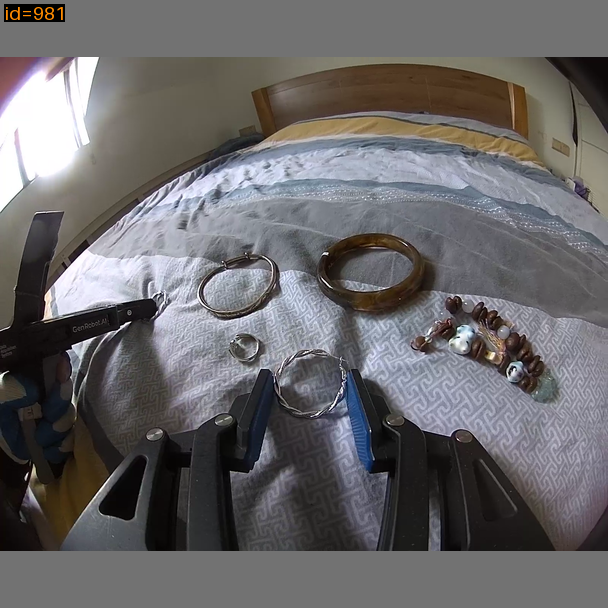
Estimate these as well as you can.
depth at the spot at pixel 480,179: 28 centimeters
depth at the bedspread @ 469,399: 8 centimeters
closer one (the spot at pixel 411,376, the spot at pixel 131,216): The spot at pixel 411,376
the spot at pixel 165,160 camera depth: 115 centimeters
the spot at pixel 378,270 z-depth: 16 centimeters
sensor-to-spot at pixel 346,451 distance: 9 centimeters
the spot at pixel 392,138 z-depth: 65 centimeters
